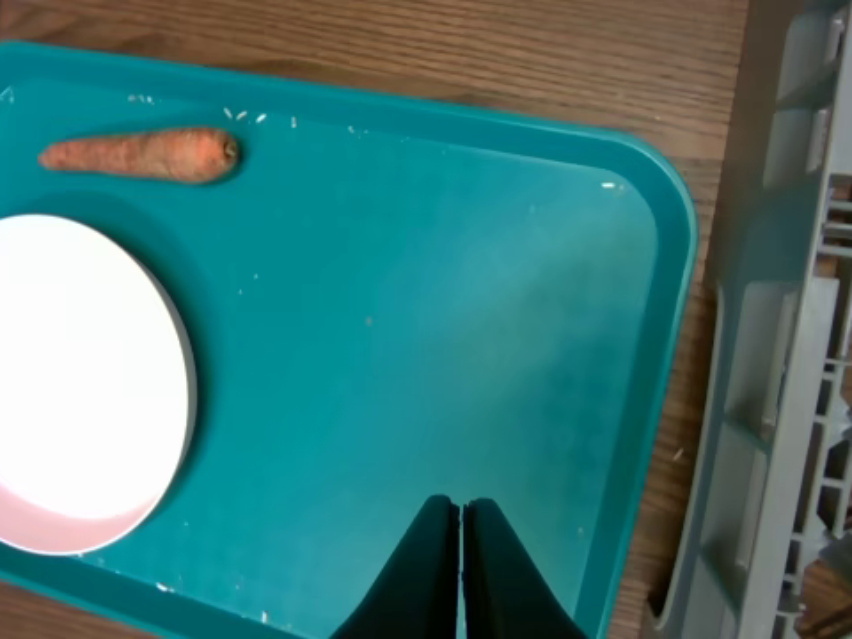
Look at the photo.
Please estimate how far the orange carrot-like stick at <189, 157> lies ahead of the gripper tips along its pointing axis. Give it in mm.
about 215 mm
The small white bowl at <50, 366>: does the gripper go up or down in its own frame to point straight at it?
down
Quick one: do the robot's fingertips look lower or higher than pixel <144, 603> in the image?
higher
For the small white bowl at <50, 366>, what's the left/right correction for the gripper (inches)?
left: 9.3 in
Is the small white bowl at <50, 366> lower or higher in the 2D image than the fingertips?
higher
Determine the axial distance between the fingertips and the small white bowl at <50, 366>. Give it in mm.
about 213 mm
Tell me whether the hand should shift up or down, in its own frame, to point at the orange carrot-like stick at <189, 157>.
up
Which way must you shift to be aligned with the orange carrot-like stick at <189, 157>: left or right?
left
